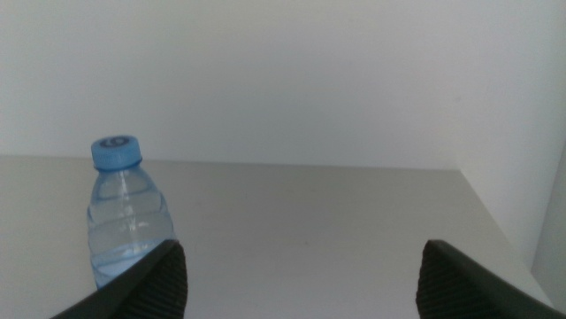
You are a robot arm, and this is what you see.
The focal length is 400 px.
The distance separating the bottle at (126,217) from the fingertips is twenty-one centimetres.
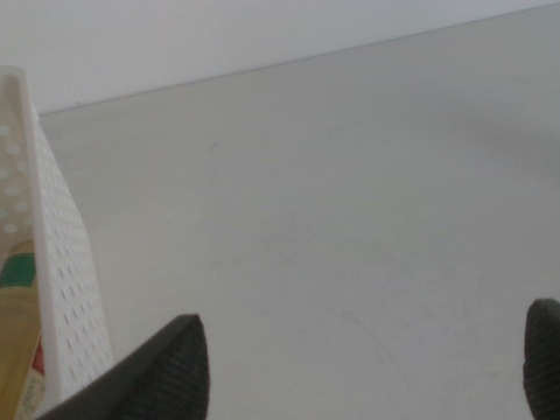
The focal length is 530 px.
The distance separating the yellow-drink bottle at (9,340) from the fingertips is twenty-seven centimetres.
